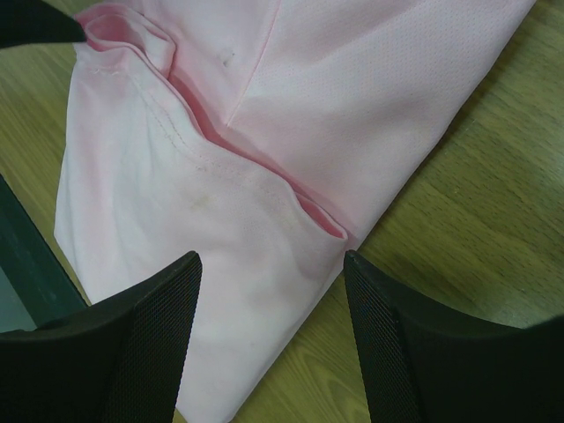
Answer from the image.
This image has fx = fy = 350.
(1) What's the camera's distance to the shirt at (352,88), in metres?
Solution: 0.145
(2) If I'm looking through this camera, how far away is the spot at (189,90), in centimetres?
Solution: 19.8
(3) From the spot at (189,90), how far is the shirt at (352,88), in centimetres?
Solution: 10.0
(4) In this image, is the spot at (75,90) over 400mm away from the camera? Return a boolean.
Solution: False
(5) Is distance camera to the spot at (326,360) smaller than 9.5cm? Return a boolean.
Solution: False
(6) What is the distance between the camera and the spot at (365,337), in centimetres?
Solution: 11.4
